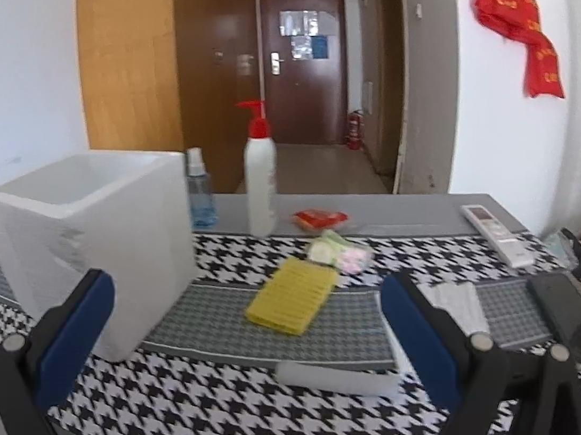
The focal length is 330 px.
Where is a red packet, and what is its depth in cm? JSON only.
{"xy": [321, 217], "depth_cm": 48.8}
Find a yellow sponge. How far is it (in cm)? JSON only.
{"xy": [294, 297], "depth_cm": 33.7}
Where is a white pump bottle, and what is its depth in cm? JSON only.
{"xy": [260, 180], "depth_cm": 45.8}
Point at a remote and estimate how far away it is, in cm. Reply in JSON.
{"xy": [497, 233], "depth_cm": 38.5}
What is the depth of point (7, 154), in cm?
111.7
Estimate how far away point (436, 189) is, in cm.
145.7
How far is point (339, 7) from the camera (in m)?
3.352
